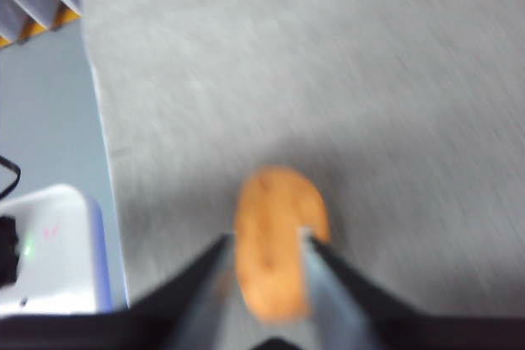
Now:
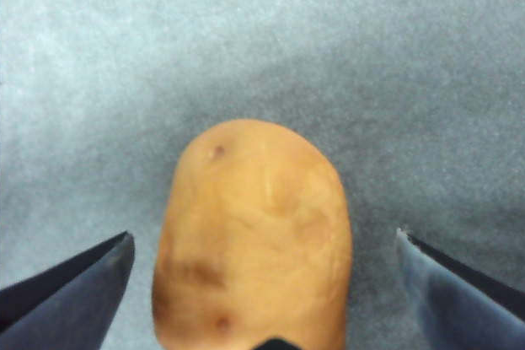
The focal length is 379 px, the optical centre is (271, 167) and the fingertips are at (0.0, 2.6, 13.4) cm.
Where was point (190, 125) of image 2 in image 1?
[241, 171]
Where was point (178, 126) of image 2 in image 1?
[234, 172]
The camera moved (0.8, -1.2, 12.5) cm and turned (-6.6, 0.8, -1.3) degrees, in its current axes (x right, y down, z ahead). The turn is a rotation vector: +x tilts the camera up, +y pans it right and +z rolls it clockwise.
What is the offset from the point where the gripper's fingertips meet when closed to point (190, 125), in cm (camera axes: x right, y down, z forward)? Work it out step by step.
In image 1: (241, 171)
Lens distortion: small
Without the rotation = (241, 171) rotated by (6.6, -0.8, 1.3) degrees = (236, 126)
Shift in x = 236 - 190 = 46 px
Pixels from centre = 236 - 271 = -35 px
Depth = (focal length * move right - pixels from centre * move ahead) / shift = (379 * 0.8 - (-35) * 12.5) / 46 = (303.2 - (-437.5)) / 46 = 740.7 / 46 = 16.1 cm
Right of the camera = (x - centre x) * depth / focal length = (190 - 271) * 16.1 / 379 = -3.4 cm
Down from the camera = (y - centre y) * depth / focal length = (125 - 167) * 16.1 / 379 = -1.8 cm
From the fingertips = (right, down, depth) - fingertips = (-3.4, -1.8, 16.1) - (0.0, 2.6, 13.4) = (-3.4, -4.4, 2.7) cm
If I closed now, would that point be between the fingertips? no
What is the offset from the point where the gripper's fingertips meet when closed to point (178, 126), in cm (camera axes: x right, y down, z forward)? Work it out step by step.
In image 1: (234, 172)
Lens distortion: small
Without the rotation = (234, 172) rotated by (6.6, -0.8, 1.3) degrees = (229, 127)
Shift in x = 229 - 178 = 51 px
Pixels from centre = 229 - 271 = -42 px
Depth = (focal length * move right - pixels from centre * move ahead) / shift = (379 * 0.8 - (-42) * 12.5) / 51 = (303.2 - (-525)) / 51 = 828.2 / 51 = 16.2 cm
Right of the camera = (x - centre x) * depth / focal length = (178 - 271) * 16.2 / 379 = -4.0 cm
Down from the camera = (y - centre y) * depth / focal length = (126 - 167) * 16.2 / 379 = -1.8 cm
From the fingertips = (right, down, depth) - fingertips = (-4.0, -1.8, 16.2) - (0.0, 2.6, 13.4) = (-4.0, -4.4, 2.8) cm
If I closed now, would that point be between the fingertips? no
